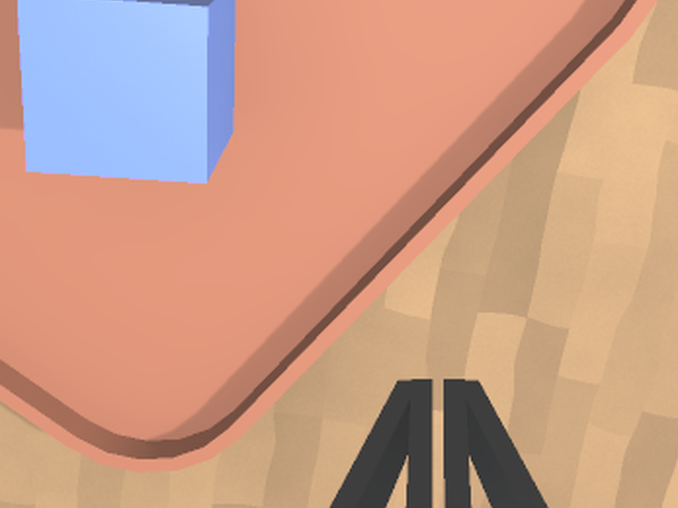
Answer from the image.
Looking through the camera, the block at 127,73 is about 0.224 meters away.
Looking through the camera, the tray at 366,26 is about 0.255 meters away.
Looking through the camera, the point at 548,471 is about 0.306 meters away.
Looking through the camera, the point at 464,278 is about 0.283 meters away.
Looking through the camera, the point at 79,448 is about 0.296 meters away.
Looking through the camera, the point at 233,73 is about 0.260 meters away.
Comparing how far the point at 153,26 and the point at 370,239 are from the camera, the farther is the point at 370,239.
